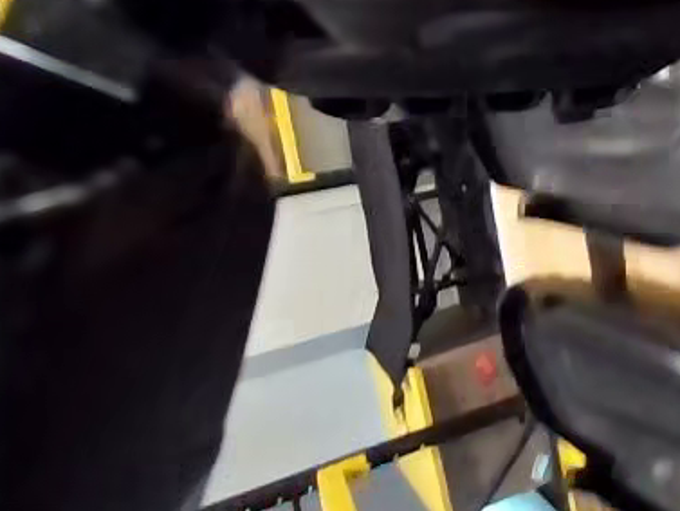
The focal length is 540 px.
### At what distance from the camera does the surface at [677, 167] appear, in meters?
0.223 m.

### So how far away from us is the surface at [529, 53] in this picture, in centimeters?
6.3 cm.

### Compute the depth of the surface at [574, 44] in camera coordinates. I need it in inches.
2.4 in.

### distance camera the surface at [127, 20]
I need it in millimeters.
54 mm.

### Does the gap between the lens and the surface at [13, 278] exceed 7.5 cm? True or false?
False.

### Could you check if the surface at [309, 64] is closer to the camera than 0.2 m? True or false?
True.

